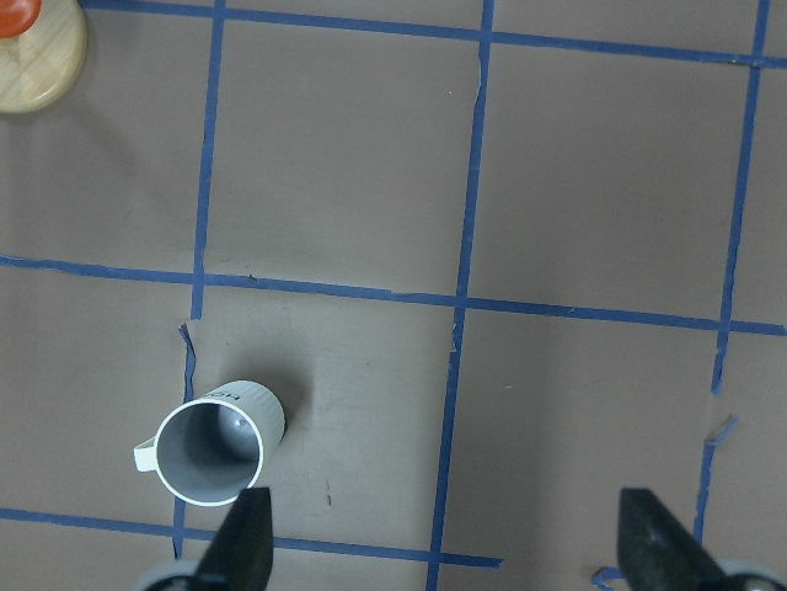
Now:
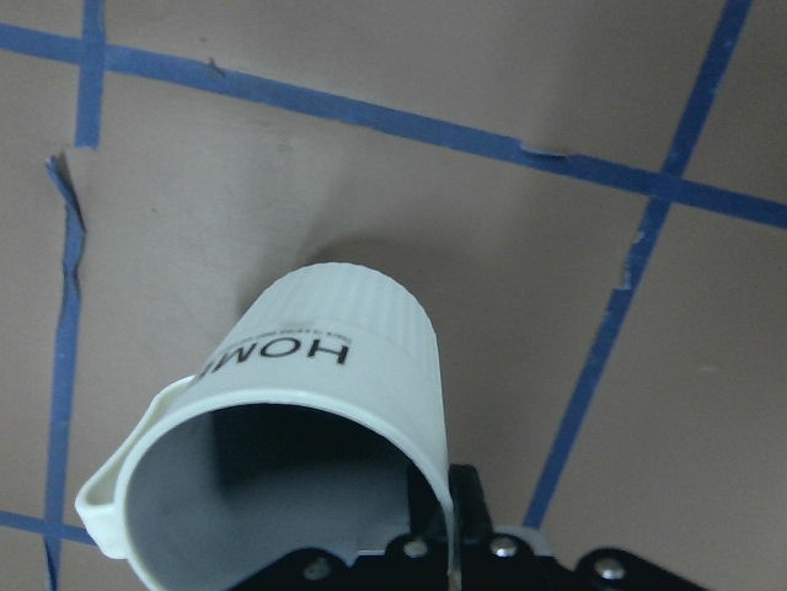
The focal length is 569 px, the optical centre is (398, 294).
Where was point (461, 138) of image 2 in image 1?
[364, 292]
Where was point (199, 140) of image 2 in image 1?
[247, 309]
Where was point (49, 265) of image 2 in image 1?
[177, 378]
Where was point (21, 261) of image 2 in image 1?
[163, 378]
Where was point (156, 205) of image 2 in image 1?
[228, 341]
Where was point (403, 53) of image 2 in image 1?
[333, 260]
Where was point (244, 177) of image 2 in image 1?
[268, 323]
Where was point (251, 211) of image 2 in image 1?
[273, 338]
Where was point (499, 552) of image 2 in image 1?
on the gripper
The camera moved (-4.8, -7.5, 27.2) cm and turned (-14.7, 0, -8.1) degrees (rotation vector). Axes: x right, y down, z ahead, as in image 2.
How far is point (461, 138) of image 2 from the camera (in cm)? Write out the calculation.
Match in image 1: (364, 292)
Lens distortion: small
Without the rotation = (364, 292) rotated by (14.7, 0, 8.1) degrees = (374, 138)
Shift in x = 374 - 461 = -87 px
Pixels from centre = 374 - 398 = -24 px
Depth = (focal length · move right - pixels from centre · move ahead) / shift = (569 · (-4.8) - (-24) · 27.2) / (-87) = (-2731.2 - (-652.8)) / (-87) = -2078.4 / (-87) = 23.9 cm
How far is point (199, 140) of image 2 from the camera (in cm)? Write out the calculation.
Match in image 1: (247, 309)
Lens distortion: small
Without the rotation = (247, 309) rotated by (14.7, 0, 8.1) degrees = (252, 139)
Shift in x = 252 - 199 = 53 px
Pixels from centre = 252 - 398 = -146 px
Depth = (focal length · move right - pixels from centre · move ahead) / shift = (569 · (-4.8) - (-146) · 27.2) / 53 = (-2731.2 - (-3971.2)) / 53 = 1240 / 53 = 23.4 cm
